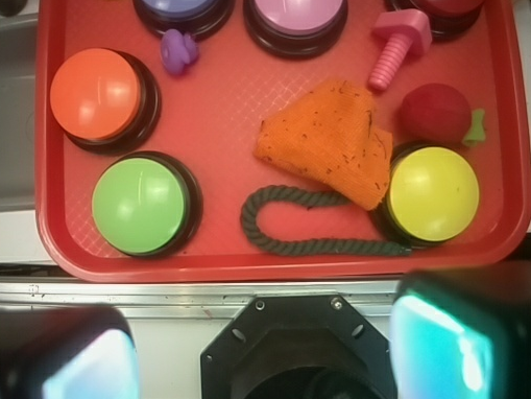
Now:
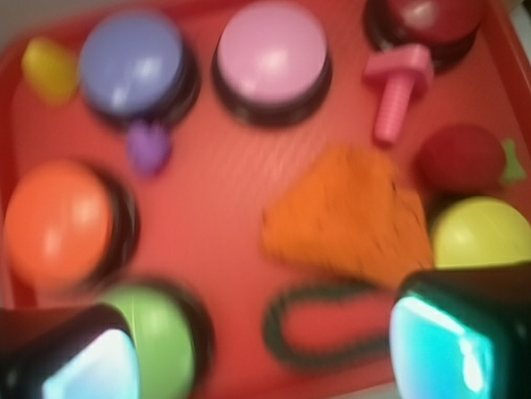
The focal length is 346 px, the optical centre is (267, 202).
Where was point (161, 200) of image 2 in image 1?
[181, 97]
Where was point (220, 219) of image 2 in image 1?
[226, 123]
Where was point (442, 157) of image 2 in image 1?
[418, 107]
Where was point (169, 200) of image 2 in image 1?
[187, 98]
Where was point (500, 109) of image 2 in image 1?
[483, 84]
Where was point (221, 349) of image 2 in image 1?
[205, 225]
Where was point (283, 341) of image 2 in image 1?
[255, 229]
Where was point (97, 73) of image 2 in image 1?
out of view
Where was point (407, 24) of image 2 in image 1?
out of view
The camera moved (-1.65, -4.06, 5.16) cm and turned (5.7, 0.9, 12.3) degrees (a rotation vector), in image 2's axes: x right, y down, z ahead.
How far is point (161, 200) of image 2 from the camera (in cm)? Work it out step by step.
Same point in image 1: (181, 97)
Lens distortion: small
With the camera's turn undone = (181, 97) rotated by (-5.7, -0.9, -12.3) degrees = (161, 154)
Parallax in y = 154 - 200 = -46 px
Pixels from centre = 154 - 202 = -48 px
Depth = (focal length * move down - pixels from centre * move ahead) / parallax = (346 * (-4.06) - (-48) * 5.16) / (-46) = (-1404.76 - (-247.68)) / (-46) = -1157.08 / (-46) = 25.2 cm
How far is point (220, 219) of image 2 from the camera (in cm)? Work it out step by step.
Same point in image 1: (226, 123)
Lens distortion: small
With the camera's turn undone = (226, 123) rotated by (-5.7, -0.9, -12.3) degrees = (209, 169)
Parallax in y = 169 - 219 = -50 px
Pixels from centre = 169 - 202 = -33 px
Depth = (focal length * move down - pixels from centre * move ahead) / parallax = (346 * (-4.06) - (-33) * 5.16) / (-50) = (-1404.76 - (-170.28)) / (-50) = -1234.48 / (-50) = 24.7 cm
